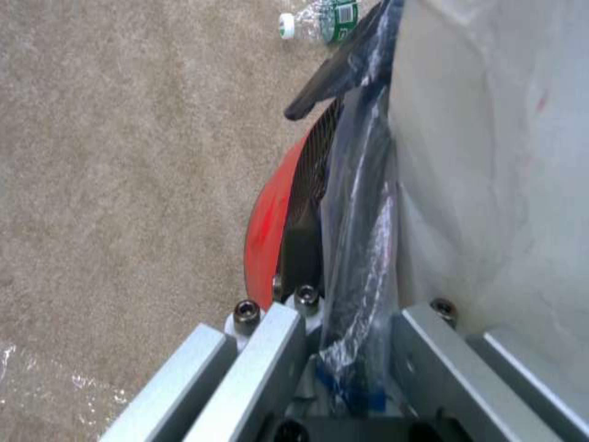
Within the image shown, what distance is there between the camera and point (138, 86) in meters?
0.47

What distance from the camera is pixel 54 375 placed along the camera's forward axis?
1.092ft

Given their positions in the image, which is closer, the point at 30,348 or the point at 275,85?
the point at 30,348

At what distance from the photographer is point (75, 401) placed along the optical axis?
332mm

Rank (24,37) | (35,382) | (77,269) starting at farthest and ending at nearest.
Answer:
(24,37) > (77,269) > (35,382)

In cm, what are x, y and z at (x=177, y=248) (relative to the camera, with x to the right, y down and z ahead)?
(-15.8, 3.0, 41.1)

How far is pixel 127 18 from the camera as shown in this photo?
506 mm

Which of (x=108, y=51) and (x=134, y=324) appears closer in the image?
(x=134, y=324)

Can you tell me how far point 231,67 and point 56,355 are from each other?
403 mm

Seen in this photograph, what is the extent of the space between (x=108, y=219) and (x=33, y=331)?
0.401ft

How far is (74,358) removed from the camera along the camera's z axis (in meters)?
0.34

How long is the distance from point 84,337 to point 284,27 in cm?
47.7

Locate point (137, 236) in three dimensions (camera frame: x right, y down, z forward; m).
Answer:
(-0.208, 0.018, 0.401)

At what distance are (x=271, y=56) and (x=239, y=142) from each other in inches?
6.61

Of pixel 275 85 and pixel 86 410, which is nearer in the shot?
pixel 86 410

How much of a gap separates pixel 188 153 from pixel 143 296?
17.0cm

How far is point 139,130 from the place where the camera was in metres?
0.45

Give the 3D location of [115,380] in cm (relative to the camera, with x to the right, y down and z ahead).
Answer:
(-20.7, 14.2, 34.8)

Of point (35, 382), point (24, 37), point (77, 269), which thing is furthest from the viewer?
point (24, 37)

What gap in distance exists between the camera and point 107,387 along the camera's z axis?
0.34m

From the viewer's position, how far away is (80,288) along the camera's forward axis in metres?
0.36

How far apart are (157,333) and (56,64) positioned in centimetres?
33.9

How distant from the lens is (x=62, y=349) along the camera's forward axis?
342 mm
